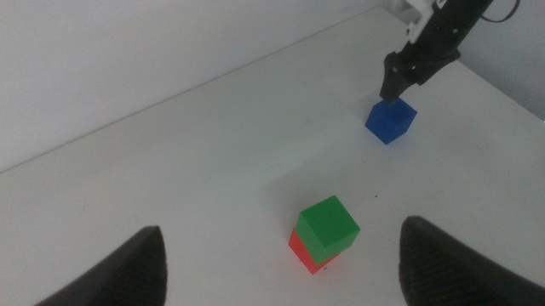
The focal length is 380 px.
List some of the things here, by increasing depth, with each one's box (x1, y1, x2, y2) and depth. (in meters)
1. green cube: [295, 196, 360, 264], 0.423 m
2. red cube: [289, 229, 338, 275], 0.494 m

